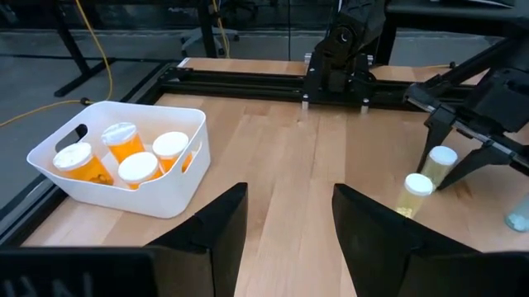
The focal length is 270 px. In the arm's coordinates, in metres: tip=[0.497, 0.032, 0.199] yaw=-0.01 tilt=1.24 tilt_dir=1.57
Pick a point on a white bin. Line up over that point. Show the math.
White bin: pixel (178, 194)
Where the gripper would land: below the image
Error right in the image ≈ -0.123 m
Error up in the image ≈ 0.148 m
Image right, in the arm's axes = (cos(yaw), sin(yaw)) = (cos(-0.01), sin(-0.01)) = (1.000, -0.010)
Image up, in the arm's axes = (-sin(yaw), cos(yaw)) = (0.010, 1.000)
Move = error right × image right + error up × image up = -0.123 × (1.000, -0.010) + 0.148 × (0.010, 1.000) = (-0.122, 0.149) m
Target = tip + move = (0.497, 0.032) + (-0.122, 0.149) = (0.375, 0.181) m
Length of the move = √((-0.122)² + 0.149²) = 0.193 m
Lined up before moving (within 0.02 m)? 0.193 ≥ 0.02, so no
